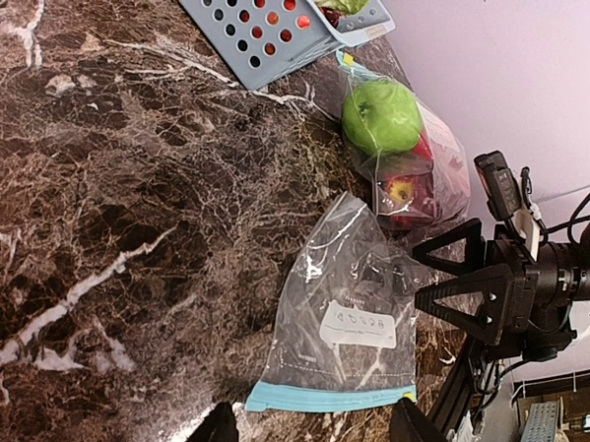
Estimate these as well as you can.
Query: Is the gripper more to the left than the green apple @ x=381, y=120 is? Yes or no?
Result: yes
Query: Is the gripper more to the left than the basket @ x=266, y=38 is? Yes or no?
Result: no
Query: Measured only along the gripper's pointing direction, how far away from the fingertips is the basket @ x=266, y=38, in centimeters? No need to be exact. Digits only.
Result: 17
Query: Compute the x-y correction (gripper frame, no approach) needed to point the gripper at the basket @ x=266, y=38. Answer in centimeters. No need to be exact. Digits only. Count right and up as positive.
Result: -3, 13
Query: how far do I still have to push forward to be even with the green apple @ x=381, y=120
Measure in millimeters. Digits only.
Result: 226
